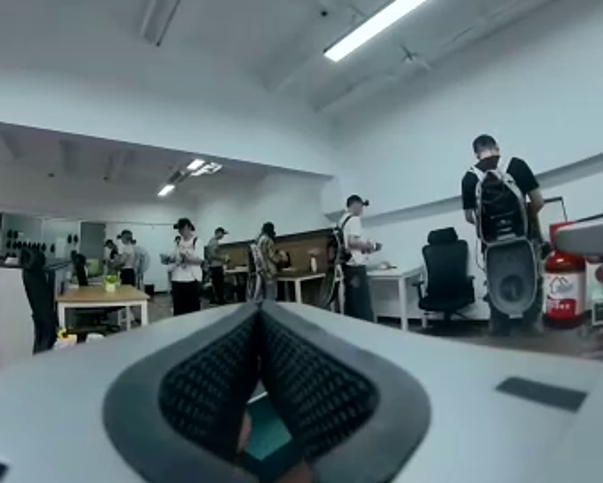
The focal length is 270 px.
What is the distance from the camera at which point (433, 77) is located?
2814mm

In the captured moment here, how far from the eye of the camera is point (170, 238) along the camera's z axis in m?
5.167

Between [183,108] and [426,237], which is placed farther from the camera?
[426,237]

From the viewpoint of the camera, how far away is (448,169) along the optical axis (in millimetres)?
2920

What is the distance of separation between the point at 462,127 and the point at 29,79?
441.8cm

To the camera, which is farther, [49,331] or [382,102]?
[382,102]

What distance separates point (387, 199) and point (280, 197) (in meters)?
2.305

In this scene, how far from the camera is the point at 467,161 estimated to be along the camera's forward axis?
108.55 inches

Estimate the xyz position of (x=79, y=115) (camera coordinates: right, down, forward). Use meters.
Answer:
(-1.906, -1.001, 1.666)

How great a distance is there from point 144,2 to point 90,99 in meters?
1.138

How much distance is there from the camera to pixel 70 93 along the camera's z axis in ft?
5.198

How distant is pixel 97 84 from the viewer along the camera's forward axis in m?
1.739

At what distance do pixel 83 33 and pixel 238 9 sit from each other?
1.626 m

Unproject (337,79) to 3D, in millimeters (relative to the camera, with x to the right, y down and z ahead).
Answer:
(550, -2149, 3228)

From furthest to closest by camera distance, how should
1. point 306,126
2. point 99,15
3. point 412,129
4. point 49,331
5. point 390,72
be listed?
point 306,126 > point 412,129 > point 390,72 > point 99,15 > point 49,331

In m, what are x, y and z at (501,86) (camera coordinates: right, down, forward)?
(2.255, -1.507, 2.332)

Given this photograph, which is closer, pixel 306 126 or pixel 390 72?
pixel 390 72

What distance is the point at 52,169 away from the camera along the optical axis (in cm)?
356.1

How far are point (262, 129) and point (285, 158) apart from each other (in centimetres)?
46.7

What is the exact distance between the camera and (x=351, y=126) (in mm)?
3735

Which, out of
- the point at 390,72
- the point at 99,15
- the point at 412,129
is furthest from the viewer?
the point at 412,129

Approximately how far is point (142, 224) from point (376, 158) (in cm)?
441.6

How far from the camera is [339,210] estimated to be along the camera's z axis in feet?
12.825
